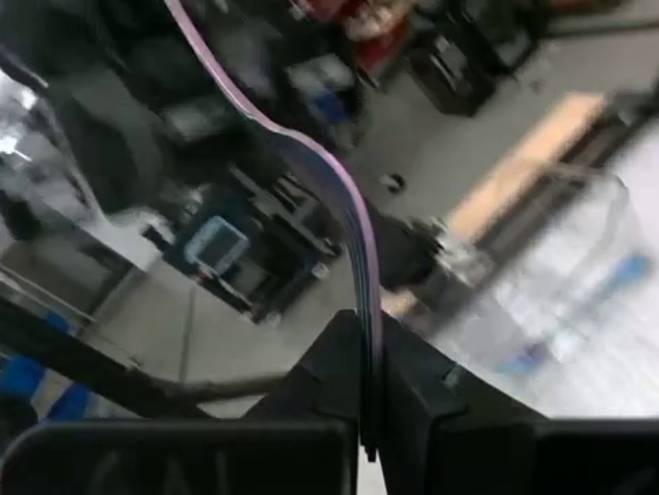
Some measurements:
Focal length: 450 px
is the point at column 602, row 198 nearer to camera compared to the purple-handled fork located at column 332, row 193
nope
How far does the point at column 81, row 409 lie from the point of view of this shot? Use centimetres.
approx. 348 cm
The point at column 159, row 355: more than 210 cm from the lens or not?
yep
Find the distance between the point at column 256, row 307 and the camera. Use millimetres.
approx. 2884 mm
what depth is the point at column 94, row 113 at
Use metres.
approx. 0.18 m
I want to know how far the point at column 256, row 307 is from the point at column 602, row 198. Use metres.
approx. 2.50 m
